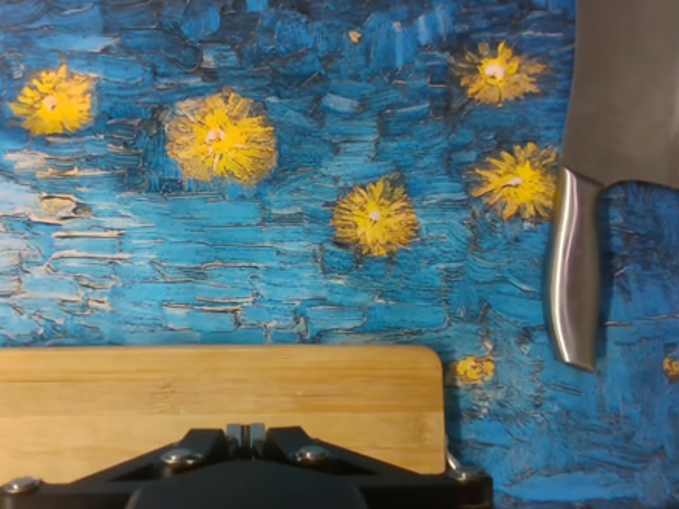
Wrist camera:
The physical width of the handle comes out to 3.1 centimeters.
